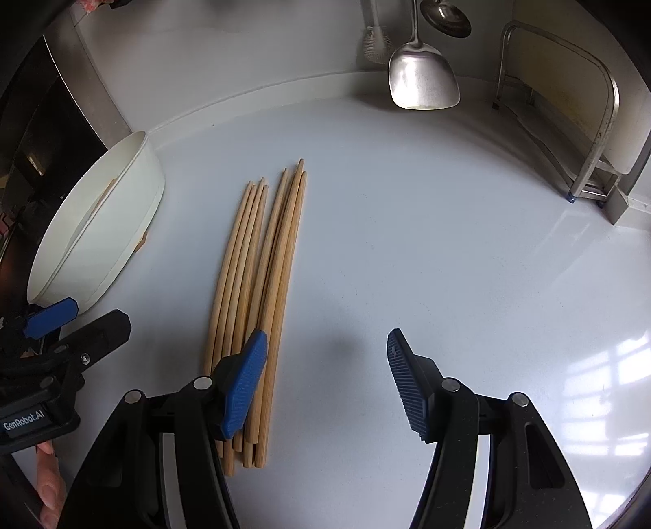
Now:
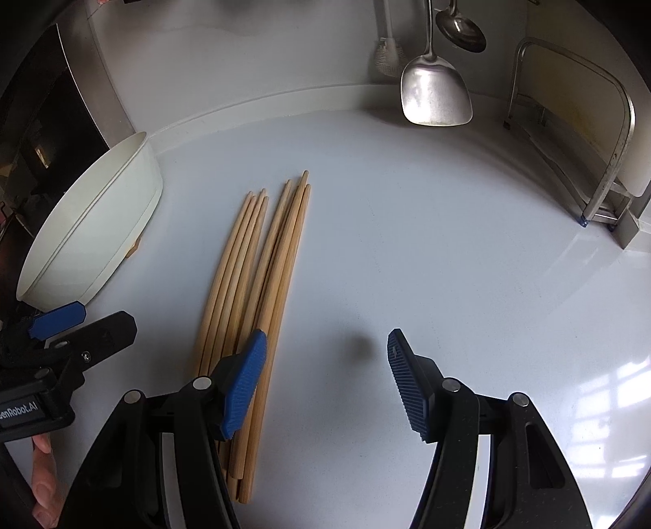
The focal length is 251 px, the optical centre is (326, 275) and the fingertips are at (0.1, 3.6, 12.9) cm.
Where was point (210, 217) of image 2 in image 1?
[213, 209]
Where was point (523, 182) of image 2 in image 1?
[512, 162]
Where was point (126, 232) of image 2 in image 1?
[134, 227]
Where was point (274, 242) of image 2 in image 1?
[275, 229]
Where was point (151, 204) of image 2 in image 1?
[155, 199]
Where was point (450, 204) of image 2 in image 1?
[440, 185]
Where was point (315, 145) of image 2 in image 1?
[309, 134]
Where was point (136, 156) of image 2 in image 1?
[139, 155]
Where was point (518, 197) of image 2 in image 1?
[508, 177]
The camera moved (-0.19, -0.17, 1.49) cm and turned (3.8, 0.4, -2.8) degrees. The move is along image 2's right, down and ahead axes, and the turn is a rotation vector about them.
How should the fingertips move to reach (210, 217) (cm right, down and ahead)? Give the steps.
Same point in image 1: (213, 209)
Lens distortion: too large to triangulate
Depth ≈ 21.2 cm
Right of the camera ≈ -10.9 cm
Down from the camera ≈ -5.4 cm
From the fingertips = (right, down, depth) - fingertips = (-10.9, -5.4, 21.2) - (0.1, 3.6, 12.9) = (-11.0, -9.0, 8.3) cm
Between the fingers? no
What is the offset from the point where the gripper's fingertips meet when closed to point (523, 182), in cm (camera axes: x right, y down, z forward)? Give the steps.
Same point in image 1: (512, 162)
Lens distortion: too large to triangulate
Depth ≈ 18.9 cm
Right of the camera ≈ 20.8 cm
Down from the camera ≈ -9.9 cm
From the fingertips = (right, down, depth) - fingertips = (20.8, -9.9, 18.9) - (0.1, 3.6, 12.9) = (20.7, -13.5, 6.0) cm
Between the fingers? no
